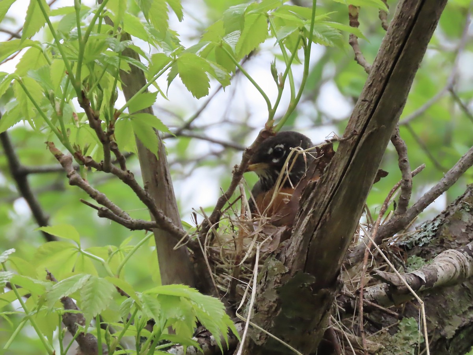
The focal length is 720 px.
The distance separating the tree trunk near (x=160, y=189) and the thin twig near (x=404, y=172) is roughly 8 inches.
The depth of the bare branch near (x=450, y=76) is 36 inches.
